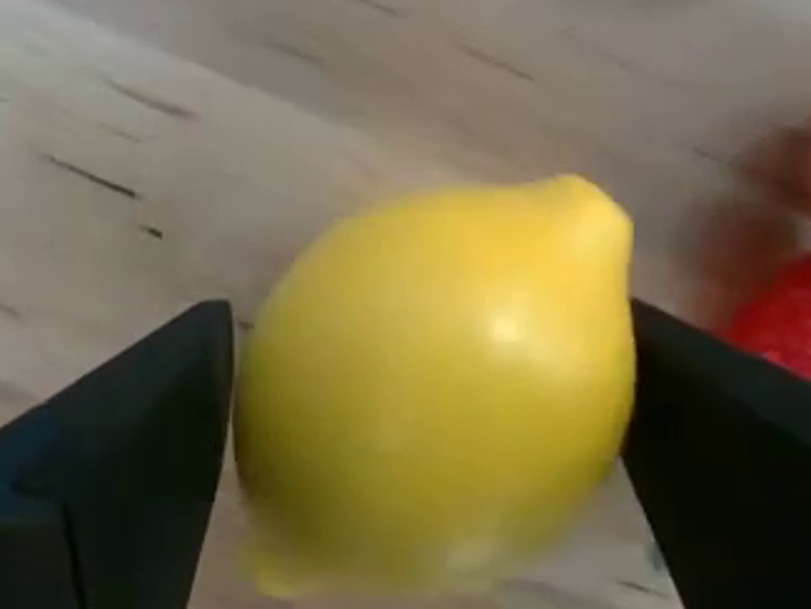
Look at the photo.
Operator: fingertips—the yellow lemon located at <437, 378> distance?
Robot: approx 3.3 centimetres
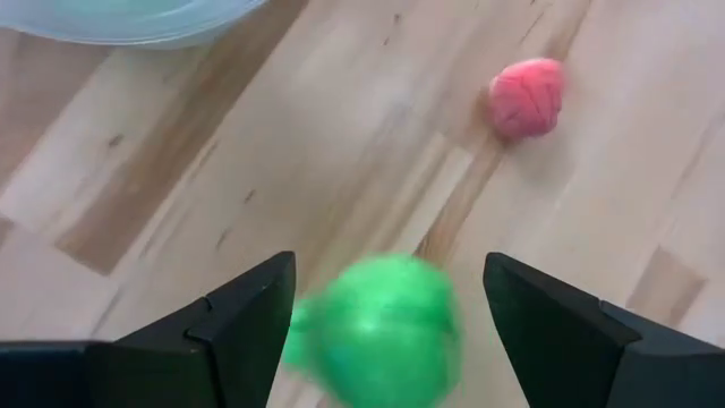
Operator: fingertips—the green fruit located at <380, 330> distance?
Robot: approx 1.9 centimetres
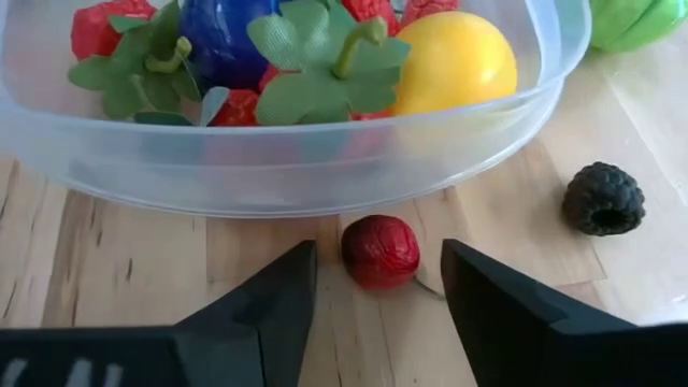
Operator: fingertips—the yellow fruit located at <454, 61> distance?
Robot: approx 5.9 centimetres
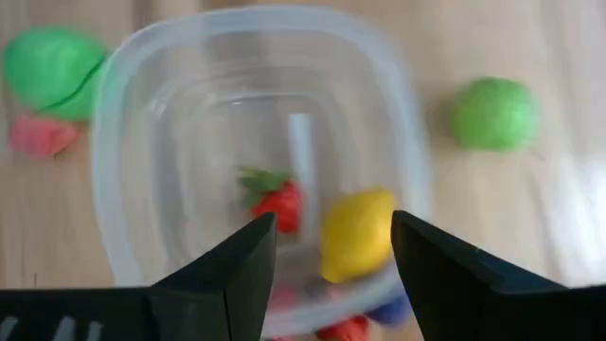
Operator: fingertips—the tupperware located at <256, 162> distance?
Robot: approx 11.2 centimetres
